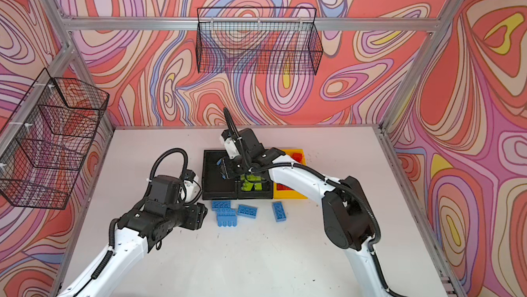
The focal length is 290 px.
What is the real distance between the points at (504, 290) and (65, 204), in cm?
109.9
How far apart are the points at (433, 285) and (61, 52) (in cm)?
135.6
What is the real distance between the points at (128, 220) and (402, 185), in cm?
98.6
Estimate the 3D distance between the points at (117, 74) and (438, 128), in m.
1.148
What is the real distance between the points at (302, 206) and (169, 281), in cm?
48.8
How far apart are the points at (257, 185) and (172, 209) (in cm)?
40.8
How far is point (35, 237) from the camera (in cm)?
80.5
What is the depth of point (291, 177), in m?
0.669
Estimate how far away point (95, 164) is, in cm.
115.8
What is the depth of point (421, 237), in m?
0.932
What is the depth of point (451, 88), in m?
0.889
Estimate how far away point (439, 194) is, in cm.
96.2
